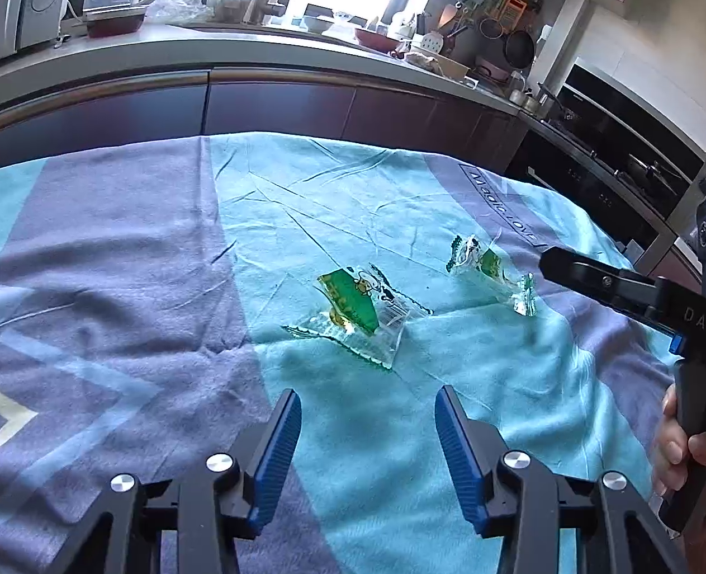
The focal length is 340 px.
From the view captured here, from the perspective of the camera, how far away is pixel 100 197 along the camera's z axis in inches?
7.83

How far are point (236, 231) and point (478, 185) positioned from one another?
1.090ft

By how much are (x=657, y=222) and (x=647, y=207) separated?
7.7 cm

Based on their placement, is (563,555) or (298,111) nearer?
(563,555)

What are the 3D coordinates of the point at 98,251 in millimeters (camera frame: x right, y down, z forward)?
(-154, -24, 166)

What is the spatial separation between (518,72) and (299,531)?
216.9cm

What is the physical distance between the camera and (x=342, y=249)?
0.240m

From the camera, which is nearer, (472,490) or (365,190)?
(472,490)

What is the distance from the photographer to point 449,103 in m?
0.931

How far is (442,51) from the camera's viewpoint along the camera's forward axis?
1369mm

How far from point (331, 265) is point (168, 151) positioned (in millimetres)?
190

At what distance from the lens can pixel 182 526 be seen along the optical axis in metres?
0.051

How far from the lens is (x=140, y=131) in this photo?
410 millimetres

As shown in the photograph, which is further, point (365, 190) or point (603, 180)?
point (603, 180)

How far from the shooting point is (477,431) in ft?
0.290

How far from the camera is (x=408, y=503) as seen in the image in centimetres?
12.7

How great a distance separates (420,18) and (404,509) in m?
1.715

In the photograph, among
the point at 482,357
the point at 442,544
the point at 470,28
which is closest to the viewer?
the point at 442,544

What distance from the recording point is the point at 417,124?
0.896 m

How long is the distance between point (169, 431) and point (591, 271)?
21.2 centimetres

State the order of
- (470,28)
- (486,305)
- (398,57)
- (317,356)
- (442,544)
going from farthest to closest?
1. (470,28)
2. (398,57)
3. (486,305)
4. (317,356)
5. (442,544)

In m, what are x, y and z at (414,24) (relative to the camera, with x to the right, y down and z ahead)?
(0.262, -1.203, 1.223)

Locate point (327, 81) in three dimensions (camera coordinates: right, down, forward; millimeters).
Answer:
(-54, -407, 596)
